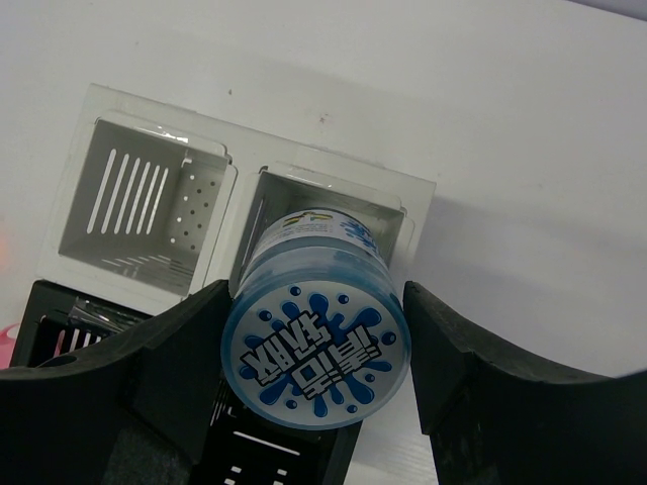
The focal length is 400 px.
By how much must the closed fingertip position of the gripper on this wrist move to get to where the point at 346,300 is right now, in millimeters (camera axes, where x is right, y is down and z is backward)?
(10, -1, 32)

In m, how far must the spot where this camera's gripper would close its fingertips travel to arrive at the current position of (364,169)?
0.076

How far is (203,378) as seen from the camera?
0.116m

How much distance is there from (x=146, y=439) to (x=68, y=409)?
0.028 metres

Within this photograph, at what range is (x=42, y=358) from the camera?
0.702 feet

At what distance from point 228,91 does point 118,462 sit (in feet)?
1.015

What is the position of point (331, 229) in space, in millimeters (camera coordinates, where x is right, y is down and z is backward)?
(-1, -4, -149)

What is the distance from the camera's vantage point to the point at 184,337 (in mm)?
102

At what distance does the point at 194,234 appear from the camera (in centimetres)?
30.6

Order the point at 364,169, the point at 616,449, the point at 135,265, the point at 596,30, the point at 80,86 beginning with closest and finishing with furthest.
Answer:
the point at 616,449 → the point at 364,169 → the point at 135,265 → the point at 596,30 → the point at 80,86

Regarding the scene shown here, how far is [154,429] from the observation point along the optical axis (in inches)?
3.34

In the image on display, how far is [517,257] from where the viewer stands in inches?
12.52

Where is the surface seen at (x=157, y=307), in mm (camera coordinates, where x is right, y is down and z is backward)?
(-90, 35, -202)

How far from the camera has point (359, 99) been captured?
12.78 inches

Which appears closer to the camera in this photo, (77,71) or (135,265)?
(135,265)

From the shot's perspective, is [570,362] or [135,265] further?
[570,362]

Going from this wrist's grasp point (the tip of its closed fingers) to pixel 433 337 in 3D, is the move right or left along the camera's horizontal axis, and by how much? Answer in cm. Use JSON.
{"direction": "right", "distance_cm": 3.2}

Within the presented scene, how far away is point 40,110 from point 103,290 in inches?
9.30

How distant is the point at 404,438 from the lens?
324 millimetres

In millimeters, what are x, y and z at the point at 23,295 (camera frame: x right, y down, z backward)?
(-271, 49, -344)

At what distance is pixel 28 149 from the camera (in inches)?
13.45

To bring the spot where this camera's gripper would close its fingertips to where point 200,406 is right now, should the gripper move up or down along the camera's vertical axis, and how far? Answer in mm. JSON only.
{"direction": "down", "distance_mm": 29}

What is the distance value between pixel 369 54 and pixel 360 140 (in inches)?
2.83

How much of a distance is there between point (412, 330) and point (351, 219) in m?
0.059

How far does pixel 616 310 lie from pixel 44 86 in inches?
20.20

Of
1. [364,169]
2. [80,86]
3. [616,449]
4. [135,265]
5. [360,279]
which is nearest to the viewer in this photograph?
[616,449]

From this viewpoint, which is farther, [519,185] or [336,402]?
[519,185]
